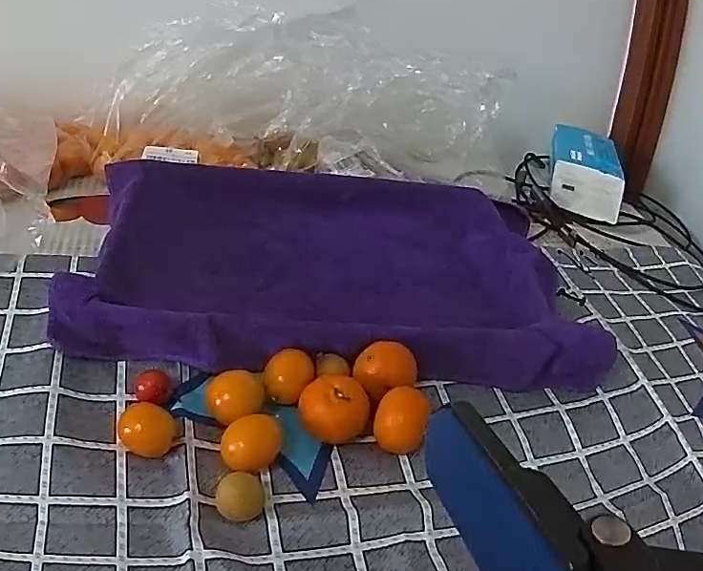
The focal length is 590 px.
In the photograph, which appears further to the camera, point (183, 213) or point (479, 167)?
point (479, 167)

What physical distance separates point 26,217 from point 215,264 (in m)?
0.160

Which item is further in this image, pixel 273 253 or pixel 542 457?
pixel 273 253

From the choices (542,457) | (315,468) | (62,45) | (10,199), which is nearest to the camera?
(315,468)

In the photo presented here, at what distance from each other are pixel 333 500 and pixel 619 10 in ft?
2.387

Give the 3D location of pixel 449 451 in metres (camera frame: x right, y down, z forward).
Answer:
(0.021, 0.032, 0.113)

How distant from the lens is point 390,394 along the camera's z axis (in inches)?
13.65

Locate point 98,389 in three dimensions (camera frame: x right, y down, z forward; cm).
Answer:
(-15.5, 6.8, 34.0)

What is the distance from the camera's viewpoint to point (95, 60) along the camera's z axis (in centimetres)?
55.7

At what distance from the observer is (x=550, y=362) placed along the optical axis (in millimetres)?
405

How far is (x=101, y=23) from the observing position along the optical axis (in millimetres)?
536

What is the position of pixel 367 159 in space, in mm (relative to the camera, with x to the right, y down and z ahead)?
(18, -124, 579)

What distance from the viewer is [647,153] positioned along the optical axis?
766mm

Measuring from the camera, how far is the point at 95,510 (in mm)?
274

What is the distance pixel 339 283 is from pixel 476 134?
28.7 centimetres

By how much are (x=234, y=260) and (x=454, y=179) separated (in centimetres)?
28.6

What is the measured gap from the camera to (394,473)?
33.7 cm

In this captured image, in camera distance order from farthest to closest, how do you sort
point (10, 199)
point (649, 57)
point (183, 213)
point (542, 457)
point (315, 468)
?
point (649, 57) → point (183, 213) → point (10, 199) → point (542, 457) → point (315, 468)

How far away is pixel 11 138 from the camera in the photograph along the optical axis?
1.520 feet

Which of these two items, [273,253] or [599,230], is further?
[599,230]

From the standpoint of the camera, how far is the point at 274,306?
1.413ft

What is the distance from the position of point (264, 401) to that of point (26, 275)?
21.6 cm

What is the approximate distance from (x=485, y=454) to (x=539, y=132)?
739 millimetres
